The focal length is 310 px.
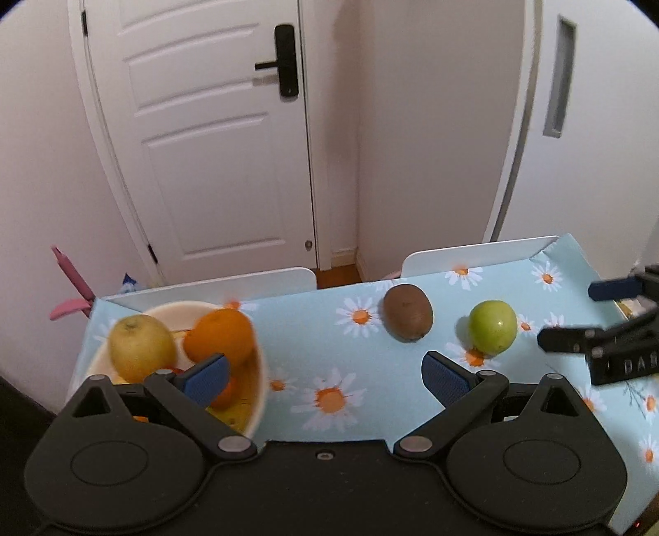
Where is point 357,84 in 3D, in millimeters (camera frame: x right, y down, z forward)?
(108, -719, 924)

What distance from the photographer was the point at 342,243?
1.445 meters

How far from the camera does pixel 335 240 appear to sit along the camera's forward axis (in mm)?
1420

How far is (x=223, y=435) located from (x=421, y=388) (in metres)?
0.246

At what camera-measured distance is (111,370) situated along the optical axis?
0.862ft

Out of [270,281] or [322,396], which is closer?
[322,396]

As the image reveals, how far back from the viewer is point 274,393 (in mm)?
274

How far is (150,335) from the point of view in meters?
0.250

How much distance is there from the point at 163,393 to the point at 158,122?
3.800 feet

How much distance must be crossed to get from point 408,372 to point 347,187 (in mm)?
1065

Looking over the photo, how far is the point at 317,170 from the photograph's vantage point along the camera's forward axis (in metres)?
1.148

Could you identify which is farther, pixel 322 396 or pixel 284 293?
pixel 284 293

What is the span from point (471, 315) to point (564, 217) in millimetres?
387

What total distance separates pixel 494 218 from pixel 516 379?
0.894ft

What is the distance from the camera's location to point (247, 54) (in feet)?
2.575

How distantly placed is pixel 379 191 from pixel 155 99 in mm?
870

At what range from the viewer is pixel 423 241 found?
0.715 meters

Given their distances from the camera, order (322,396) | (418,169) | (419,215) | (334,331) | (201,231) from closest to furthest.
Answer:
(322,396) → (334,331) → (418,169) → (419,215) → (201,231)

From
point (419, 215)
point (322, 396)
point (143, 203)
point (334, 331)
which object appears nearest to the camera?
point (322, 396)

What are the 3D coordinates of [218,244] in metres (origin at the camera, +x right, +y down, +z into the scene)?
(-0.485, -0.188, 1.308)

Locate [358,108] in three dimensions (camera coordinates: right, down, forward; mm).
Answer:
(117, -651, 987)

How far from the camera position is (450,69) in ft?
1.336

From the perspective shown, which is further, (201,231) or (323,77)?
(201,231)
